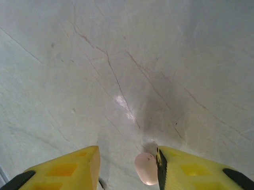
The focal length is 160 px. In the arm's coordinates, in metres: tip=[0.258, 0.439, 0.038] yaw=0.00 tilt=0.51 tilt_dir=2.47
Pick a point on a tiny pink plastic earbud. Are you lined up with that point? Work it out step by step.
Tiny pink plastic earbud: at (146, 169)
Where the gripper would land: (140, 138)
Gap right in the picture ≈ 0.008 m
Gap up in the picture ≈ -0.015 m
Picture right, in the arm's axes = (cos(yaw), sin(yaw)) = (cos(0.00), sin(0.00)) = (1.000, 0.000)
Picture up, in the arm's axes = (-sin(yaw), cos(yaw)) = (0.000, 1.000)
Move = gap right × picture right + gap up × picture up = 0.008 × (1.000, 0.000) + (-0.015) × (0.000, 1.000) = (0.008, -0.015) m
New position = tip + move = (0.258, 0.439) + (0.008, -0.015) = (0.266, 0.424) m
Distance to move = √(0.008² + (-0.015)²) = 0.017 m
Lined up (within 0.02 m)? 0.017 < 0.02, so yes
